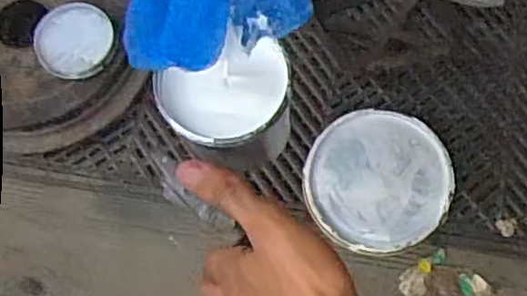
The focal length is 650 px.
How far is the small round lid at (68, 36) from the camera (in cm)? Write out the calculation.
Edges: (32, 41), (115, 41)
True size ≈ 8.2 cm
Size in the image = 115 - 32 = 83 px
Depth = focal length * true size / size in the image = 650 * 8.2 / 83 = 64.2 cm
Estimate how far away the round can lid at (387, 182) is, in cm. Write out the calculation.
Edges: (301, 184), (455, 184)
True size ≈ 16.0 cm
Size in the image = 455 - 301 = 154 px
Depth = focal length * true size / size in the image = 650 * 16.0 / 154 = 67.5 cm
